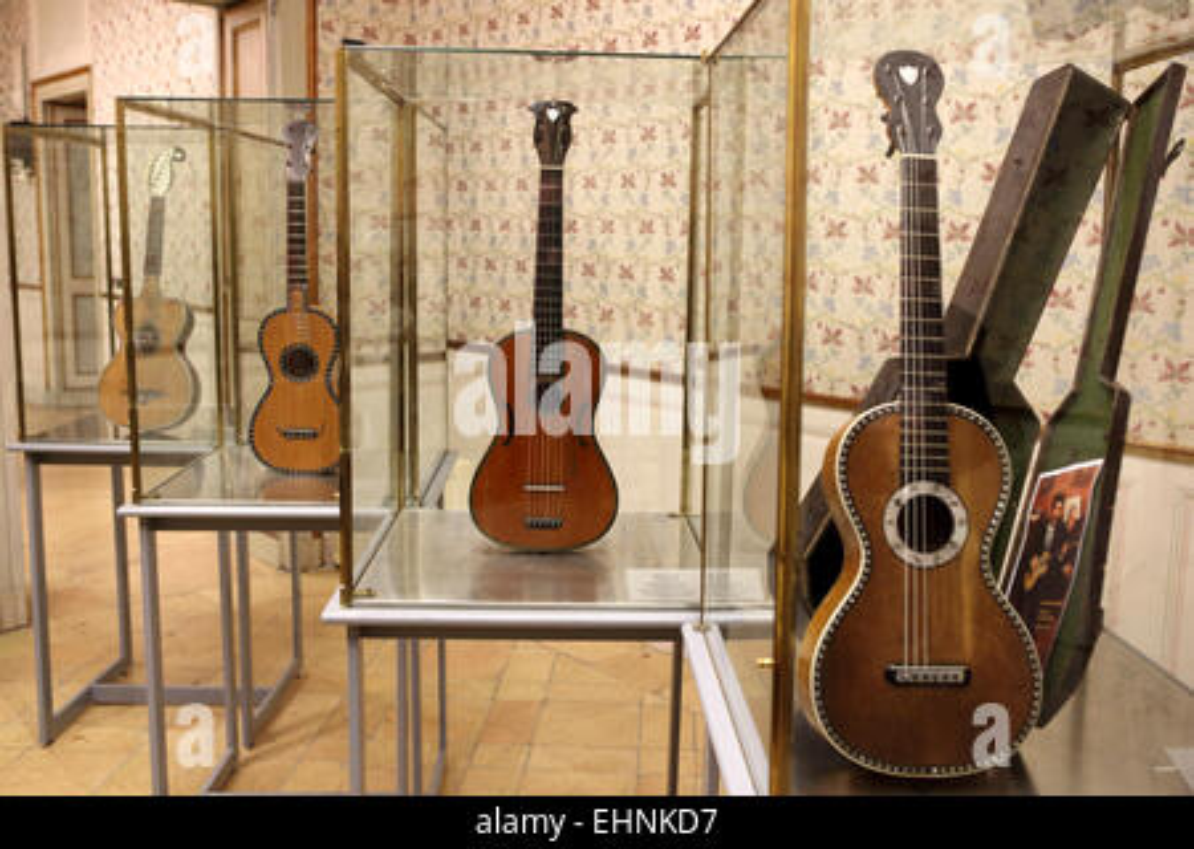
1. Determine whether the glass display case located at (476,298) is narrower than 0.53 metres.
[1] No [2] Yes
[1] No
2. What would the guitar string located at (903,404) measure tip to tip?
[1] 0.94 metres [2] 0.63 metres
[2] 0.63 metres
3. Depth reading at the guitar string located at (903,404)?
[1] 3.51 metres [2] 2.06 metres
[2] 2.06 metres
